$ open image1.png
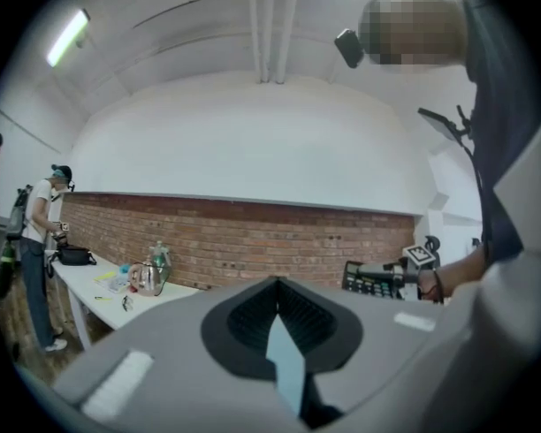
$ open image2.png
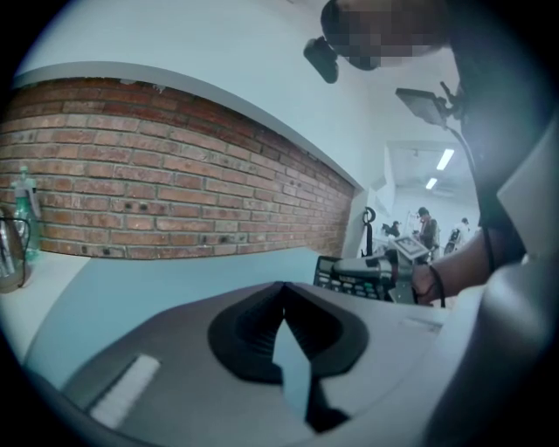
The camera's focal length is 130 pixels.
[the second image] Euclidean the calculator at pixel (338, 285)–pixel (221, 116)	69.4 cm
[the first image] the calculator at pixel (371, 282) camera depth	24.3 cm
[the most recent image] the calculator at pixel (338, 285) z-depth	20.5 cm
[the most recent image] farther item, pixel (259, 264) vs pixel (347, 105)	Pixel (347, 105)
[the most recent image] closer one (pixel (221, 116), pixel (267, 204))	Pixel (221, 116)
